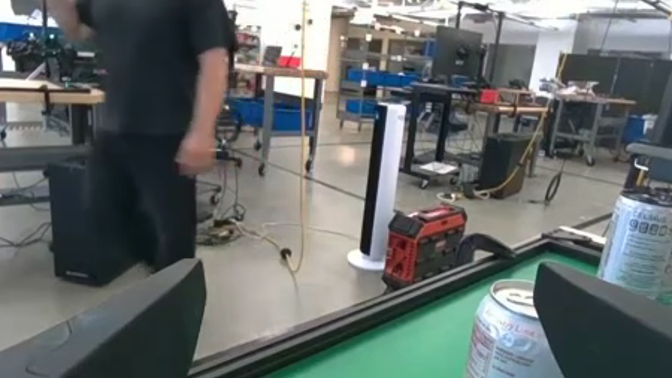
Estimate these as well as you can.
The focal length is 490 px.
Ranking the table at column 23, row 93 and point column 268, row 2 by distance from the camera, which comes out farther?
Between the table at column 23, row 93 and point column 268, row 2, the object deeper in the scene is point column 268, row 2.
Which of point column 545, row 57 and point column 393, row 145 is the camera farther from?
Out of point column 545, row 57 and point column 393, row 145, the one further from the camera is point column 545, row 57.
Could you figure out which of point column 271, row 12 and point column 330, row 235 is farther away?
For point column 271, row 12 versus point column 330, row 235, the deeper object is point column 271, row 12.
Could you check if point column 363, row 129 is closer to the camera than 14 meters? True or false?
true
